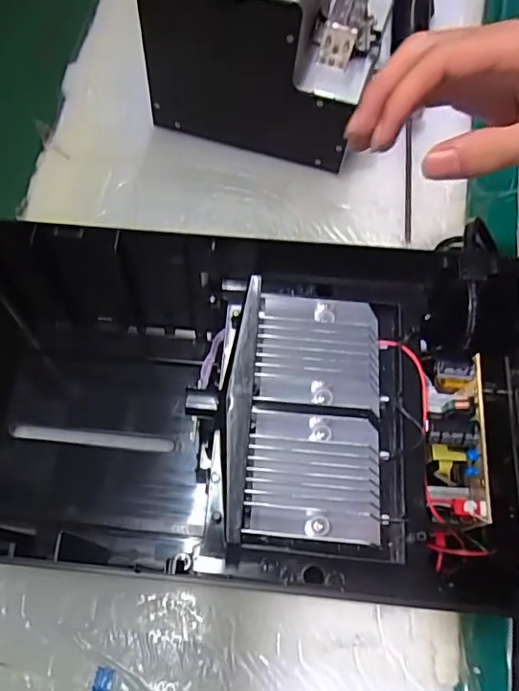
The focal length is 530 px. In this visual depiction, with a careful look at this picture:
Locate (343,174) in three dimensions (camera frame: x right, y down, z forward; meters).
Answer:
(0.072, -0.150, 0.511)

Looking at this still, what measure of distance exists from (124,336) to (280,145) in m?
0.224

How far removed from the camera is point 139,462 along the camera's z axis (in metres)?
0.382

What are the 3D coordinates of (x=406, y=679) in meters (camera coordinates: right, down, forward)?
(0.095, 0.219, 0.338)

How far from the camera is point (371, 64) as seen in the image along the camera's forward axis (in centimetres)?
46.9

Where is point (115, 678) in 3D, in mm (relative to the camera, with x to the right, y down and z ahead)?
(-95, 219, 322)

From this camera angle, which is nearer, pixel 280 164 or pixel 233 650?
pixel 233 650

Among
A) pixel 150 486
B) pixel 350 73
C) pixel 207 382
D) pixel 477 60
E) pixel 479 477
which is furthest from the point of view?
pixel 350 73

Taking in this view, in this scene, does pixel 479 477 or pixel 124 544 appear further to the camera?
pixel 124 544

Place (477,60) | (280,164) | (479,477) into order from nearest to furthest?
(477,60) → (479,477) → (280,164)

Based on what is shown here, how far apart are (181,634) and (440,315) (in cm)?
27.3

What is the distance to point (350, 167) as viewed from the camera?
0.508 meters

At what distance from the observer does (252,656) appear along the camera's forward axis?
336 millimetres

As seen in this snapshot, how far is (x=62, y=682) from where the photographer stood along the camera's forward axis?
318 mm

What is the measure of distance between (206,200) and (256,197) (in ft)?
0.148

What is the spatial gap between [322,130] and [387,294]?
0.193m

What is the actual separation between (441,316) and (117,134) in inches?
13.62

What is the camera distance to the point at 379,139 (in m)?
0.287

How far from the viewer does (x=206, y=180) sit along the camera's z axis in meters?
0.509

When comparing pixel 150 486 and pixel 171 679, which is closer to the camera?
pixel 171 679

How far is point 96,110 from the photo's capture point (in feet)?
1.712

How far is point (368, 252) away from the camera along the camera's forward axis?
1.090ft

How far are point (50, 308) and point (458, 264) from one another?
279 millimetres
